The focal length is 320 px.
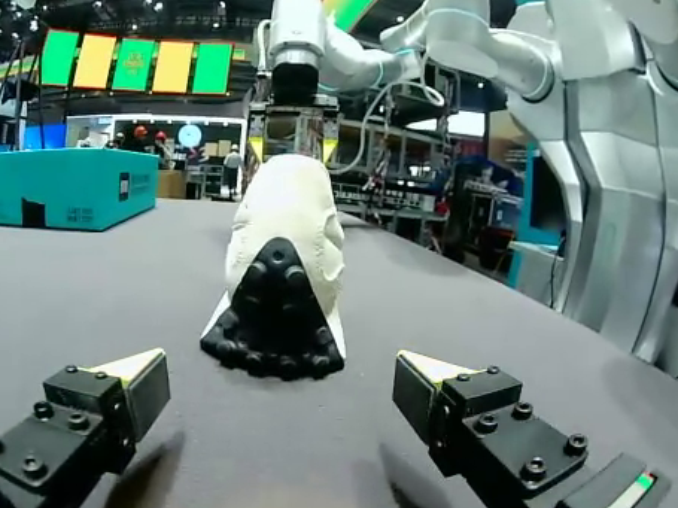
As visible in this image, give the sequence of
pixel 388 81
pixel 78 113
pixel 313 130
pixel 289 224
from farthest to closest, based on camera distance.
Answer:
pixel 78 113 → pixel 388 81 → pixel 313 130 → pixel 289 224

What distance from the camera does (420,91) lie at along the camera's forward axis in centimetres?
256.5

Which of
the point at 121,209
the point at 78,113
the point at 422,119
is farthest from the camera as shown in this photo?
the point at 78,113

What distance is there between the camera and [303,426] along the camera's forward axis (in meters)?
0.133

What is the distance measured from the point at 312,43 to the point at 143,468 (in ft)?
1.733

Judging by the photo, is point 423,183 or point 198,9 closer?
point 423,183

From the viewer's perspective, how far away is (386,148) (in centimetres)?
268.3

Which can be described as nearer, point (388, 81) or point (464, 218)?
point (388, 81)

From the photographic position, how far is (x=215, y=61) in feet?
14.549

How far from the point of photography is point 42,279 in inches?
8.07

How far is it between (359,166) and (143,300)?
2.614 m

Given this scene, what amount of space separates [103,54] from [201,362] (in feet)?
20.465

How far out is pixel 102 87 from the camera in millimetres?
3700

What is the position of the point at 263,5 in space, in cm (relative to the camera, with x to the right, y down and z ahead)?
(-120.7, -451.4, 428.8)

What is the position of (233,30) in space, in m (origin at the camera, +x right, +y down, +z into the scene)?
(-1.823, -4.166, 4.542)

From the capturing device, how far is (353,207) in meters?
2.772

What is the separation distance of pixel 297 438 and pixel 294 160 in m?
0.143

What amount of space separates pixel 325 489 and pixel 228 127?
19.587ft

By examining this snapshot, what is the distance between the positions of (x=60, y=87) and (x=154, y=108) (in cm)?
197.7

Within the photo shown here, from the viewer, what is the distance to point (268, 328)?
0.163 m

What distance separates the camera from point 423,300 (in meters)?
0.335

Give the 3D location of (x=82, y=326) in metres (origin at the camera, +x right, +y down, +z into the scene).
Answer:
(-0.176, 0.054, 0.163)

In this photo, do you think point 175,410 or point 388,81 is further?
point 388,81
